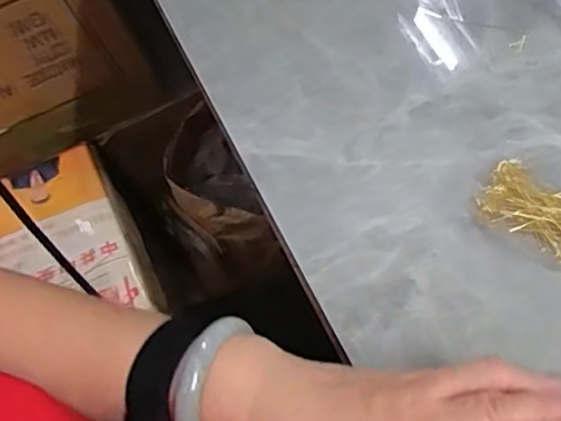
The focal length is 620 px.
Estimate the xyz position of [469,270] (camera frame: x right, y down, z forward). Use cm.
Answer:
(11.3, 3.6, 35.5)

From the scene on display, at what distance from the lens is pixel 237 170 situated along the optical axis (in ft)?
2.732

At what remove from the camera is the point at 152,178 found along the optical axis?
962mm

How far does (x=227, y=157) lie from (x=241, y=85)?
0.391 metres

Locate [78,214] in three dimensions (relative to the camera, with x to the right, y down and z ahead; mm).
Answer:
(-224, 5, 767)

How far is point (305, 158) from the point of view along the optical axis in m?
0.416

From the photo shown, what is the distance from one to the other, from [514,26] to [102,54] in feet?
1.686

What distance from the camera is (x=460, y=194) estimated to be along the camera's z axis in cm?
37.4

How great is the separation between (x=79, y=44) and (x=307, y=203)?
473 mm

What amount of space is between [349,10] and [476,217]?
200 millimetres

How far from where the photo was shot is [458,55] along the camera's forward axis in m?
0.428

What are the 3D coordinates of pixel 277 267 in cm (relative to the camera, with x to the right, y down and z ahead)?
(0.0, 7.5, 83.9)

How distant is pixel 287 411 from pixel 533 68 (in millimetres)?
286

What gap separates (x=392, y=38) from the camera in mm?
448

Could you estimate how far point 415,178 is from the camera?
39.0 cm

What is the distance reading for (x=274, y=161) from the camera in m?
0.422

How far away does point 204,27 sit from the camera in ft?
1.608
